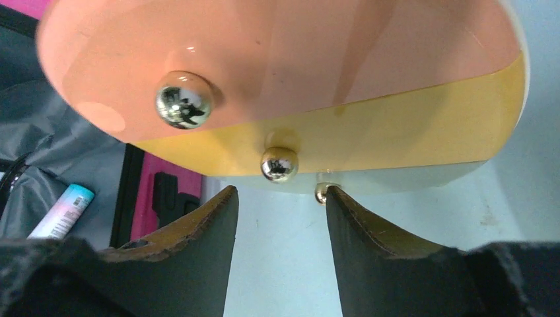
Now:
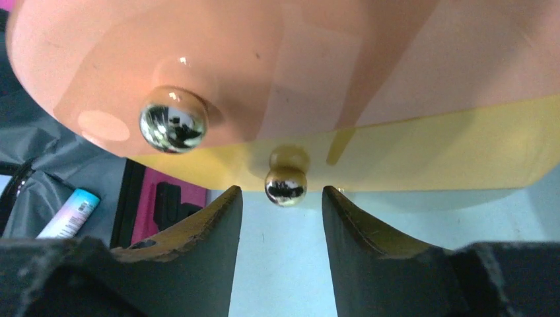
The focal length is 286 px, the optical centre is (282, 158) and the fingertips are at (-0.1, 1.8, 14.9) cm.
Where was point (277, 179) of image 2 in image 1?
[272, 158]
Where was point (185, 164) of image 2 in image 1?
[185, 148]
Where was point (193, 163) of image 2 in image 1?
[193, 147]
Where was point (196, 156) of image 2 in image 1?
[197, 138]
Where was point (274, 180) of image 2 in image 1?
[269, 159]
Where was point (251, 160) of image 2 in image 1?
[248, 142]
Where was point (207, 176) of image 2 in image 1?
[205, 161]
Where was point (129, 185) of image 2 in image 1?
[128, 175]
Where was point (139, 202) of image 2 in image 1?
[138, 191]
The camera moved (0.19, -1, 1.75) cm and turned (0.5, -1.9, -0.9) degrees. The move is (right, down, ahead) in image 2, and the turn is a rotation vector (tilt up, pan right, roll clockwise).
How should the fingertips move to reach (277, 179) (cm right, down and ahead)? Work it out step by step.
In image 1: (272, 158)
Lens distortion: small
Without the rotation = (272, 158) rotated by (-0.5, 1.9, 0.9) degrees = (281, 160)
Parallax in y = 160 - 179 = -19 px
Pixels from centre = 160 - 158 = 2 px
Depth = (focal length * move down - pixels from centre * move ahead) / parallax = (286 * (-1) - 2 * 1.75) / (-19) = (-286 - 3.5) / (-19) = -289.5 / (-19) = 15.2 cm
Right of the camera = (x - centre x) * depth / focal length = (277 - 282) * 15.2 / 286 = -0.3 cm
Down from the camera = (y - centre y) * depth / focal length = (179 - 158) * 15.2 / 286 = 1.1 cm
Offset = (right, down, depth) - fingertips = (-0.3, 1.1, 15.2) - (-0.1, 1.8, 14.9) = (-0.2, -0.7, 0.3) cm
Between the fingers? maybe
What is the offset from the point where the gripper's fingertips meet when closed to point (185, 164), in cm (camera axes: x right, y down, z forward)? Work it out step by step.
In image 1: (185, 148)
Lens distortion: small
Without the rotation = (185, 148) rotated by (-0.5, 1.9, 0.9) degrees = (196, 149)
Parallax in y = 149 - 164 = -15 px
Pixels from centre = 149 - 158 = -9 px
Depth = (focal length * move down - pixels from centre * move ahead) / parallax = (286 * (-1) - (-9) * 1.75) / (-15) = (-286 - (-15.75)) / (-15) = -270.25 / (-15) = 18.0 cm
Right of the camera = (x - centre x) * depth / focal length = (185 - 282) * 18.0 / 286 = -6.1 cm
Down from the camera = (y - centre y) * depth / focal length = (164 - 158) * 18.0 / 286 = 0.4 cm
Offset = (right, down, depth) - fingertips = (-6.1, 0.4, 18.0) - (-0.1, 1.8, 14.9) = (-6.0, -1.4, 3.1) cm
Between the fingers? no
